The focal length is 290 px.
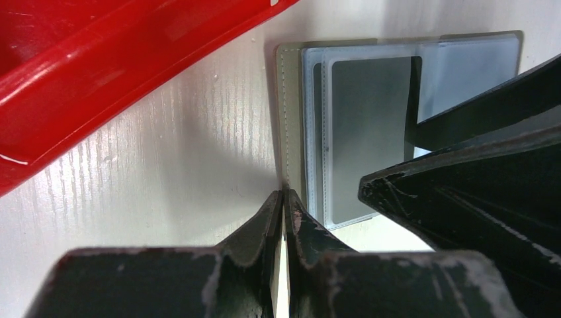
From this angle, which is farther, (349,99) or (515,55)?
(515,55)

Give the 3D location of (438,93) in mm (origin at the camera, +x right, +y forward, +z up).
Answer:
(88, 163, 38)

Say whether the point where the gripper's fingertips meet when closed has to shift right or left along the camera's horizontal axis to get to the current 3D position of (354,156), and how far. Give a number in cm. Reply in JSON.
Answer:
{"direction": "right", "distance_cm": 3.8}

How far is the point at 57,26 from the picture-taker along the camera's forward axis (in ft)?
0.30

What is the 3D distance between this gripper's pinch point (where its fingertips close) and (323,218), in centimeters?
2.7

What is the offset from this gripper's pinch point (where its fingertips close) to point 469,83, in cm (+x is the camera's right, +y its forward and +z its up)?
(11.2, 1.9, 6.4)

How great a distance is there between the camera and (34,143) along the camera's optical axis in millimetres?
71

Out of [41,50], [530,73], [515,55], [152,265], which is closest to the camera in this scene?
[152,265]

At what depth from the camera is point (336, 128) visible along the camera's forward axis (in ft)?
0.46

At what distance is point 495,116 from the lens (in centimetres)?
13.0

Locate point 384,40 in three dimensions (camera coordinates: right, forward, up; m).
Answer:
(0.049, 0.140, 0.059)

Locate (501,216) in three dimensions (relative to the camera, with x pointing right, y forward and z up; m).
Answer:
(0.064, 0.084, -0.017)

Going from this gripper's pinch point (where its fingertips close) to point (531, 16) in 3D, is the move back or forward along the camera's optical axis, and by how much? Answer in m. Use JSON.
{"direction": "forward", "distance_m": 0.025}

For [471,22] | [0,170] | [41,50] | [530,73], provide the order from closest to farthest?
[0,170] → [41,50] → [530,73] → [471,22]

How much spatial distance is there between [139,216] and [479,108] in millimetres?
161

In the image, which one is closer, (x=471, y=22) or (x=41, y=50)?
(x=41, y=50)

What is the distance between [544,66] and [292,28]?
104 mm

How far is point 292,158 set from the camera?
0.457ft

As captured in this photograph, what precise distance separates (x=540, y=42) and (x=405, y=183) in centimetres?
16.9

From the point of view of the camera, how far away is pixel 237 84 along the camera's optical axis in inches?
4.73

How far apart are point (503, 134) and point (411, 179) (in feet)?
0.10

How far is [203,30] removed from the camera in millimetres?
95

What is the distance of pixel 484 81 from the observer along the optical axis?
0.17 meters

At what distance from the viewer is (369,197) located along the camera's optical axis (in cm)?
11.9

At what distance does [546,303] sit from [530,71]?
3.70 inches

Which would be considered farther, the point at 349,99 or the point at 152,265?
the point at 349,99

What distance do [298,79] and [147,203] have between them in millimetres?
85
